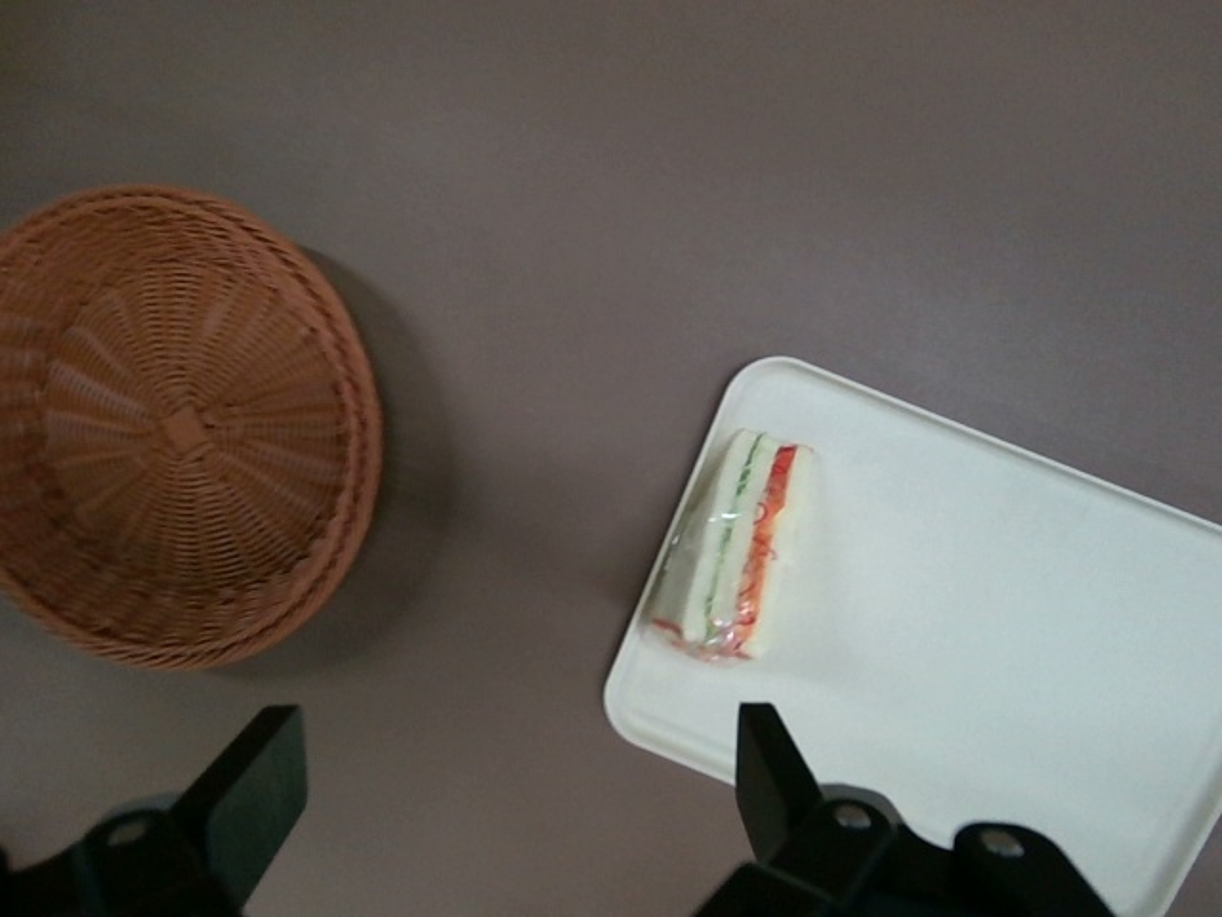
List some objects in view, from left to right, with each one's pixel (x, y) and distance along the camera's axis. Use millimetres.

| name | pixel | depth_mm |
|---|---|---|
| brown wicker basket | [191, 438] | 486 |
| wrapped sandwich | [720, 581] | 461 |
| white rectangular tray | [970, 625] | 458 |

